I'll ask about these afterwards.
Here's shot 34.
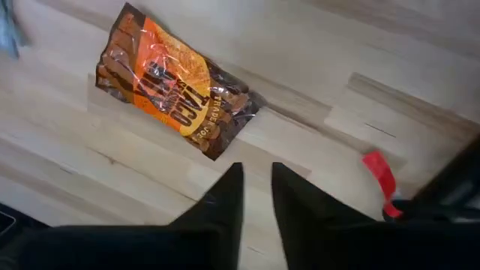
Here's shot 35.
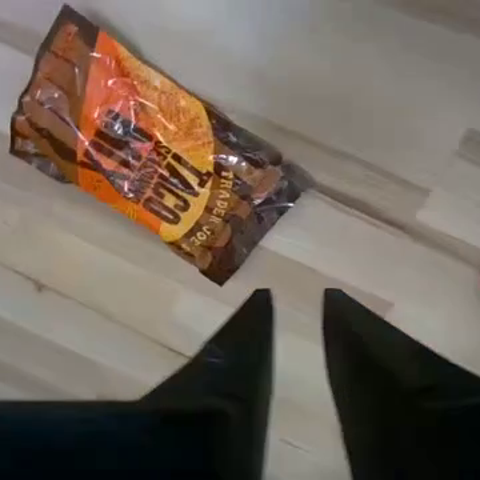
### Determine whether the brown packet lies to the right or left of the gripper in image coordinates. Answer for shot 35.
Left

